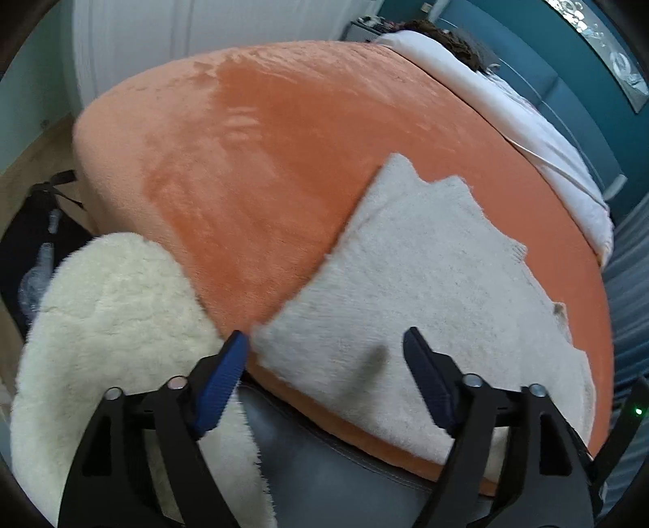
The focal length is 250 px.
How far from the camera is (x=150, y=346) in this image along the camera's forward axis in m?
0.094

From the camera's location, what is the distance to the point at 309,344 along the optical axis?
5.13 inches

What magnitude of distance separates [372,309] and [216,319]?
3.59 inches

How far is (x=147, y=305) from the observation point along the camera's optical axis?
10.4 cm

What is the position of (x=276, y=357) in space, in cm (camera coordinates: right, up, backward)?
(-2.6, -5.0, -12.7)

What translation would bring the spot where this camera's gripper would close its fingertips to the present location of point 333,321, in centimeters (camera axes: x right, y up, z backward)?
(0.6, 0.4, -0.6)

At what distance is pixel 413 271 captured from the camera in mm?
166

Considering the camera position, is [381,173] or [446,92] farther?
[446,92]

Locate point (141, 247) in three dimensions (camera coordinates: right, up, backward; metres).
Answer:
(-0.109, 0.011, -0.121)

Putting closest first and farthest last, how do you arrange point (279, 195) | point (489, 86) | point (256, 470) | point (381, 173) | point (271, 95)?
point (256, 470) → point (279, 195) → point (381, 173) → point (271, 95) → point (489, 86)

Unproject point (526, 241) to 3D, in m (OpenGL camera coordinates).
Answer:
(0.347, 0.041, -0.324)

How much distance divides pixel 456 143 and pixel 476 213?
0.793 ft

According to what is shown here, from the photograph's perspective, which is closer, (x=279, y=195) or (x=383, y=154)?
(x=279, y=195)

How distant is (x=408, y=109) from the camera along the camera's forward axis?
0.363m

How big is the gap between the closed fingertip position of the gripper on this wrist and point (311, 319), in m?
0.010

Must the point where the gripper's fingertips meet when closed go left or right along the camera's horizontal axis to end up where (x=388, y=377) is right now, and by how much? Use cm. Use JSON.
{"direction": "right", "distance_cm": 3.8}

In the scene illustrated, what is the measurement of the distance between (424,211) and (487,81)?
3.193ft

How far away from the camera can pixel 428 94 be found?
1.616 feet

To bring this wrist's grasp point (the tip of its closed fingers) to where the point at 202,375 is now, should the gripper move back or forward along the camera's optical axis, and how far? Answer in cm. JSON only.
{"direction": "back", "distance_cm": 5.5}

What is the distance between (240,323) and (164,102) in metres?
0.245

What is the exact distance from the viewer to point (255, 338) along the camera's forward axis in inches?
5.17

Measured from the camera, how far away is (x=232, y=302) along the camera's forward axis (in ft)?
0.449

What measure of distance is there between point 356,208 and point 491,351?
6.27 inches

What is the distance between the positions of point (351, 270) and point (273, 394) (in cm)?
9.6

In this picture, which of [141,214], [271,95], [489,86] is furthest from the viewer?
[489,86]

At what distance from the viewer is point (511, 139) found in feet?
2.211
